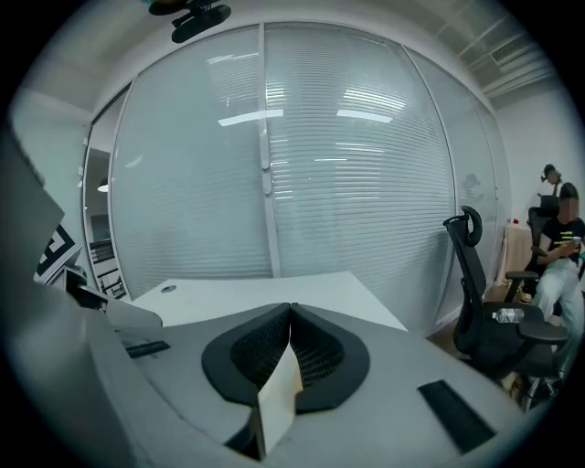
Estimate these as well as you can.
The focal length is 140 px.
[request] If you measured from the camera, would the point at column 409, row 280 or the point at column 217, row 116 be closer?
[A] the point at column 409, row 280
[B] the point at column 217, row 116
[reply] B
[request] How far are the point at column 298, row 184 and the point at column 226, row 185 from each other?
[A] 135 millimetres
[B] 197 millimetres
[C] 417 millimetres
[D] 286 millimetres
[reply] D
[request] Tell me the distance between the point at column 253, row 152 and the point at column 191, row 301.
[A] 318 millimetres
[B] 567 millimetres
[C] 1012 millimetres
[D] 1807 millimetres
[reply] B
